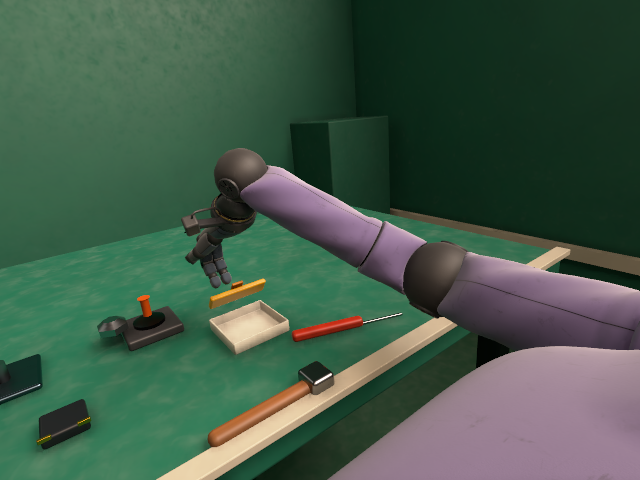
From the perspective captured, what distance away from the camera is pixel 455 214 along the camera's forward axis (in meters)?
2.25

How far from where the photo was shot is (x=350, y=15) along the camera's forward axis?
249.7cm

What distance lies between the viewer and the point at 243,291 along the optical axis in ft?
2.09

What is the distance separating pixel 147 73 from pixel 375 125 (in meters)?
1.27

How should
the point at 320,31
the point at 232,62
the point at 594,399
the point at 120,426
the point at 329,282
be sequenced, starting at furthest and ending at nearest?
1. the point at 320,31
2. the point at 232,62
3. the point at 329,282
4. the point at 120,426
5. the point at 594,399

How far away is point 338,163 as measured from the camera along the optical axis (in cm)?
219.4

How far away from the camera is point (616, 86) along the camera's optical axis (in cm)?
150.3

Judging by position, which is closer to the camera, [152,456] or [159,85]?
[152,456]

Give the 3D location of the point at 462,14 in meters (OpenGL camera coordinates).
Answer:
(0.723, 1.144, -1.918)

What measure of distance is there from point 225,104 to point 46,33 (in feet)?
2.71

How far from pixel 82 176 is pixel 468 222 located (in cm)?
204.1

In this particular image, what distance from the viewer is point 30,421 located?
1.571ft

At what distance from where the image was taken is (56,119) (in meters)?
1.69

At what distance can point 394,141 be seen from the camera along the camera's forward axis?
248.7cm

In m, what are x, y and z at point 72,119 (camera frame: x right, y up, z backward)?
(-1.129, 0.550, -1.724)

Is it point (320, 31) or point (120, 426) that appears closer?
point (120, 426)

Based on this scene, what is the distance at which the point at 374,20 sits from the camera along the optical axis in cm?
236.6

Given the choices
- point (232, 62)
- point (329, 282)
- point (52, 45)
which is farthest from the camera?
point (232, 62)

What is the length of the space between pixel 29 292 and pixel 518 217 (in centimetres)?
202.6

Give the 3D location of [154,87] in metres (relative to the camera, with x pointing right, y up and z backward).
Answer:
(-0.830, 0.765, -1.896)

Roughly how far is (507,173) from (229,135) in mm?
1526

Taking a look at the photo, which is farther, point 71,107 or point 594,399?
point 71,107

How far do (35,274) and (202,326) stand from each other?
2.029 ft
